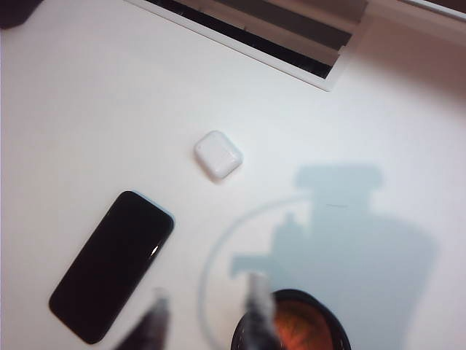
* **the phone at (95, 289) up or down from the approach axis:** Down.
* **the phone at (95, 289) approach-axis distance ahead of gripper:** 19.0 cm.
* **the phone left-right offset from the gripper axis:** Left: 15.8 cm.
